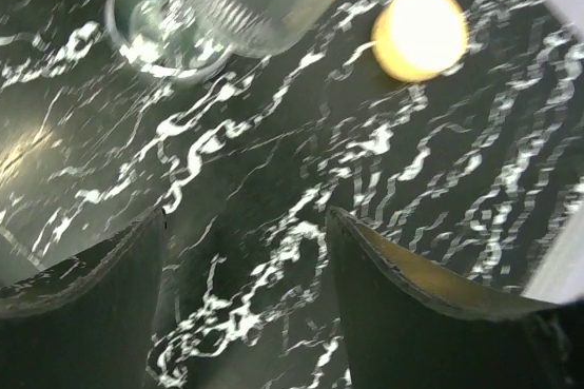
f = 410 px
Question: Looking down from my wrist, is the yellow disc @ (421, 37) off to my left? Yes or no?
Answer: No.

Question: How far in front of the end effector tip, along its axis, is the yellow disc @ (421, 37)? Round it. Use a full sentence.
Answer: The gripper's remaining advance to be level with the yellow disc @ (421, 37) is 34 cm.

